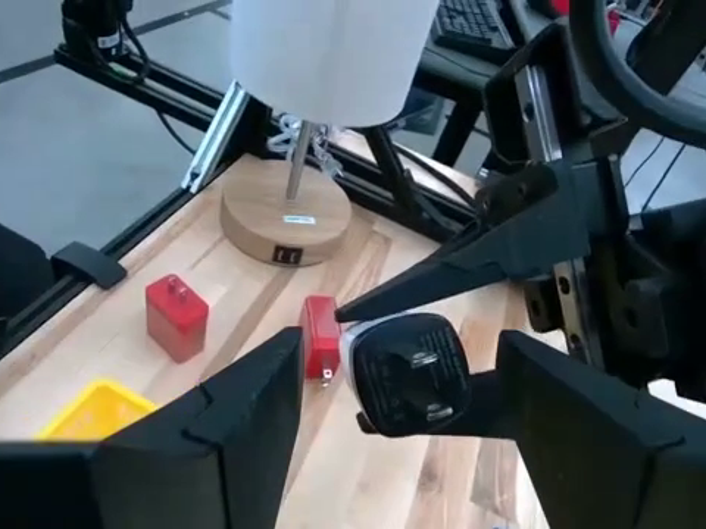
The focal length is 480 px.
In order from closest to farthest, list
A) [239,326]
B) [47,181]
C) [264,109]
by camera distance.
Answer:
[239,326] → [264,109] → [47,181]

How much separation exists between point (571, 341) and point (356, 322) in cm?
8.2

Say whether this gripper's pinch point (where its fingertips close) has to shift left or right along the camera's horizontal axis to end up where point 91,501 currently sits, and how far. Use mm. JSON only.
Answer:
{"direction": "left", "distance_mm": 31}

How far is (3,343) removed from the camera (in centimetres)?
36.1

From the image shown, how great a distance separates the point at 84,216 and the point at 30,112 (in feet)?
2.169

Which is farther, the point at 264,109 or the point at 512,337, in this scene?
the point at 264,109

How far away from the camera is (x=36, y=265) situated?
47.9 cm

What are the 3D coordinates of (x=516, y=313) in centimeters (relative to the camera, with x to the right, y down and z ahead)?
(18.8, 5.6, 54.4)

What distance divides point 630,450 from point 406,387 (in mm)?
67

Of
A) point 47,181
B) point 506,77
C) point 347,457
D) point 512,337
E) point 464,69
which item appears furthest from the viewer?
point 47,181

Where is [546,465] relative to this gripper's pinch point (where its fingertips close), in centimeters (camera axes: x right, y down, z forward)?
(2.3, 1.6, -2.6)

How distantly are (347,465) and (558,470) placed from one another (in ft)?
1.036

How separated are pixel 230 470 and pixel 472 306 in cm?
49.4

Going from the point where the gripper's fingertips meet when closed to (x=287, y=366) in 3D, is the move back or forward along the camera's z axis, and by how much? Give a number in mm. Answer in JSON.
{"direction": "back", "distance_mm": 22}

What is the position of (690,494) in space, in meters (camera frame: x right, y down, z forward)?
(0.037, 0.025, 0.052)

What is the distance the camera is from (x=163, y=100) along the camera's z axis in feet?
2.037

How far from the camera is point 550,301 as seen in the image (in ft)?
0.623

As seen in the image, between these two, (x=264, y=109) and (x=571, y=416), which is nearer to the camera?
(x=571, y=416)

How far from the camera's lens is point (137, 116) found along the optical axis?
2.058m

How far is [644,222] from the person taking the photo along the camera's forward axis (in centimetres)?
15.0

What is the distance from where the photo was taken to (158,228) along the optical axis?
487 millimetres

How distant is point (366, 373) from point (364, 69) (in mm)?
286

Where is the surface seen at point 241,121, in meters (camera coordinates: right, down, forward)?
(-0.130, -0.168, 0.563)

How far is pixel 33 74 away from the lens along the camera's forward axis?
207.4cm

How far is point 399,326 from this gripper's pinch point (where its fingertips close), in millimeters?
18

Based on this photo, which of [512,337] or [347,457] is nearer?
[512,337]

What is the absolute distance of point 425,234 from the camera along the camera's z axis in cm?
59.5
